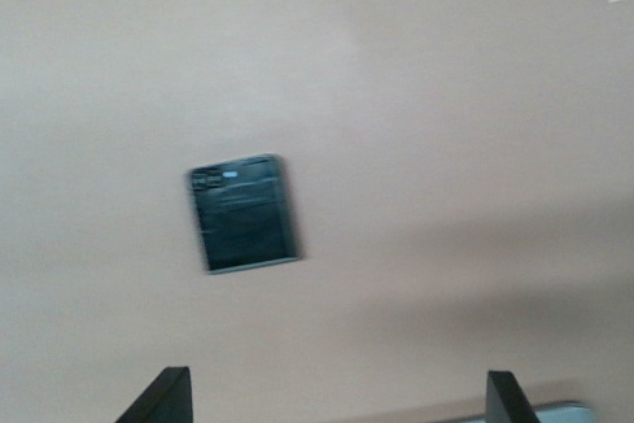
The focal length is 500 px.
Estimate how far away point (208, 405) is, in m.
0.412
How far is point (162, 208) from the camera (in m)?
0.397
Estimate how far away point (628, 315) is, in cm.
37.9
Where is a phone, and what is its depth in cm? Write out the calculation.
Position in the image: (239, 195)
Endpoints: (232, 161), (252, 267)
Apparent size = √((252 - 232)² + (267 - 161)²) = 108 px
True size ≈ 8.4 cm
Distance from the camera = focal length × true size / apparent size = 500 × 8.4 / 108 = 38.9 cm
